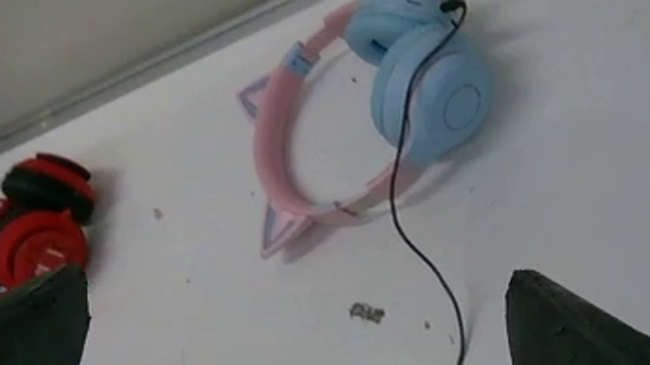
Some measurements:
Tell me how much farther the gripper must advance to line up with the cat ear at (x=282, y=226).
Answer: 10.4 inches
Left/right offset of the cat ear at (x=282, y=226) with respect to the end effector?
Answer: 1.1 inches left
